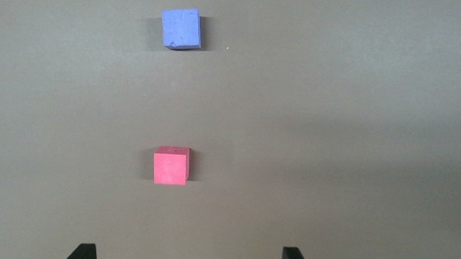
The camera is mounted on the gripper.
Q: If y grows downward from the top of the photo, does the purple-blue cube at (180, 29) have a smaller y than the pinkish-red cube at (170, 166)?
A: yes
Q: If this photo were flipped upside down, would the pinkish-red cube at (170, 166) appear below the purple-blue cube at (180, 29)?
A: no
